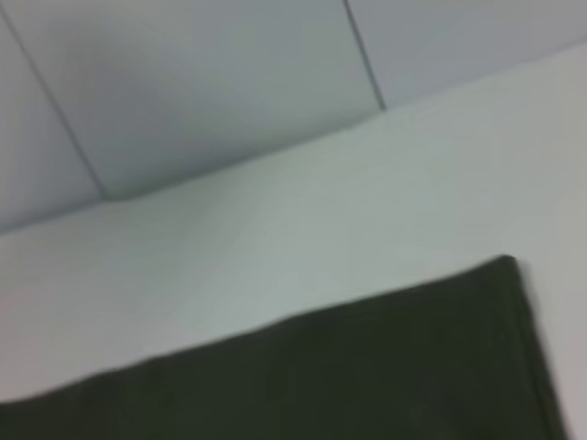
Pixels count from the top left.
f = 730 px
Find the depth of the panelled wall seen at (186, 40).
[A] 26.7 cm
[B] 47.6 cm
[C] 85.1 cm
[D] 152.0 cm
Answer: C
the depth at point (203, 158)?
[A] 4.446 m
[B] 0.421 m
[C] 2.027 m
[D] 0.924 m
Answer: D
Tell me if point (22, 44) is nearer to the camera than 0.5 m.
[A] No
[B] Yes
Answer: A
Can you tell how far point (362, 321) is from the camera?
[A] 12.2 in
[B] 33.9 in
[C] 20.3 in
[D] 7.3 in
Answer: C
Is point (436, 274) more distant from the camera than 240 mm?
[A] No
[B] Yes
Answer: B
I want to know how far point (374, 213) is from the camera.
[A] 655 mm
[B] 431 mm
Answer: A
